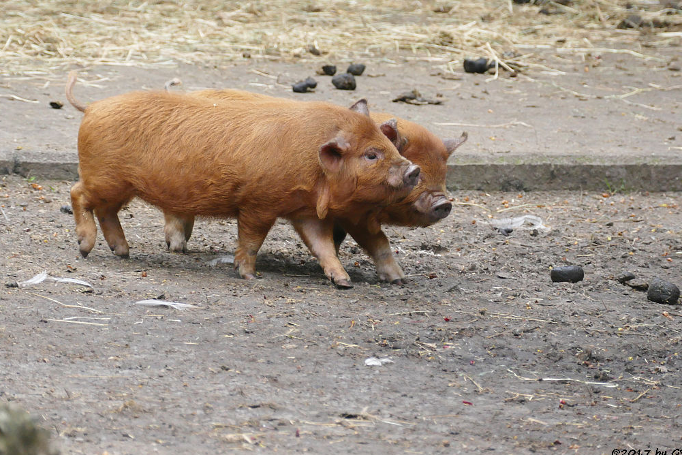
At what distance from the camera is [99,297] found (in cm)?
881

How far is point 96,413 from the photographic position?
20.8ft

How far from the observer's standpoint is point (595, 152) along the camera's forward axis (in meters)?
15.2

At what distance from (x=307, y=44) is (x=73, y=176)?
840 cm

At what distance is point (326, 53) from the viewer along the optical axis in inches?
824

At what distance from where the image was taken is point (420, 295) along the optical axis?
9890mm

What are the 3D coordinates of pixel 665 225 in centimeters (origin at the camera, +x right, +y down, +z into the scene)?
(243, -2, 1324)

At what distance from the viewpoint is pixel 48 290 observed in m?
8.89

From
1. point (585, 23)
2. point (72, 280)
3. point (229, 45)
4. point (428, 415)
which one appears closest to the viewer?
point (428, 415)

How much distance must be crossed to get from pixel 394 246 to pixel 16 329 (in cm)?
506

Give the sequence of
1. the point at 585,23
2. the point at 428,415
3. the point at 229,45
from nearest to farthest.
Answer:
1. the point at 428,415
2. the point at 229,45
3. the point at 585,23

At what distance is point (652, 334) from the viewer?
875 centimetres

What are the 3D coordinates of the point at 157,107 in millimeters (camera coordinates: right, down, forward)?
(-1085, -712, 10502)

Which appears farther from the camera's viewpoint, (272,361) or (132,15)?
(132,15)

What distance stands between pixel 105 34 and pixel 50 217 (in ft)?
31.0

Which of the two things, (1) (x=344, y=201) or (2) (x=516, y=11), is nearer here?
(1) (x=344, y=201)

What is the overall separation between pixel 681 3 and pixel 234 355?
21.6m

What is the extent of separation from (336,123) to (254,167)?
526mm

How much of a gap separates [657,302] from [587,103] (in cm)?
878

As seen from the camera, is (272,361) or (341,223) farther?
(341,223)

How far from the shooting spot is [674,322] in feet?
30.0

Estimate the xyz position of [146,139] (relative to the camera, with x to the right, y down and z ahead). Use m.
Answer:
(-1.13, -0.51, 10.28)

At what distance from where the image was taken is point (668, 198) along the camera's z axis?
48.1 ft
